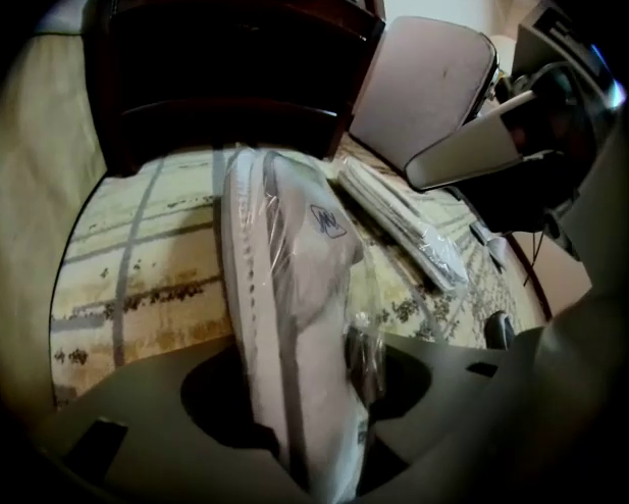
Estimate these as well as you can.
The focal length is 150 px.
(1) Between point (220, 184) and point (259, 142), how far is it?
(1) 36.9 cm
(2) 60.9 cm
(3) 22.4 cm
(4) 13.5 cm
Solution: (3) 22.4 cm
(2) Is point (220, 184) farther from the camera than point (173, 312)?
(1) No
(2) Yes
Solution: (2) Yes
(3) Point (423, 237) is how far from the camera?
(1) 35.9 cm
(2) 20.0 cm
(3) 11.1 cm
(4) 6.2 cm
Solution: (2) 20.0 cm
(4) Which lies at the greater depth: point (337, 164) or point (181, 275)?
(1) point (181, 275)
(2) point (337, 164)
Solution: (2) point (337, 164)
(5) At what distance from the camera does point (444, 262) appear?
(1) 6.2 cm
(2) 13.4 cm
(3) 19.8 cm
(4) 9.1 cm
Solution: (3) 19.8 cm
